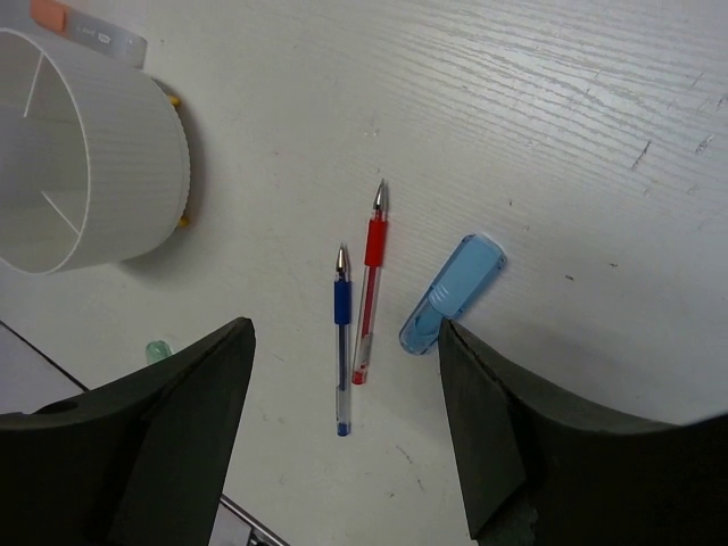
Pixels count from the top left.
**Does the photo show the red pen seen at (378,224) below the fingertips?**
No

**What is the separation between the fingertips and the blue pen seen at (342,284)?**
14.6 centimetres

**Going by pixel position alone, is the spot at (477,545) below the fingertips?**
Yes

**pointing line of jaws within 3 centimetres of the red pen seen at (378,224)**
No

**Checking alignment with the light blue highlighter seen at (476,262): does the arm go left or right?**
Right

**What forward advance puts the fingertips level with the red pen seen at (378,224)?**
11.9 centimetres

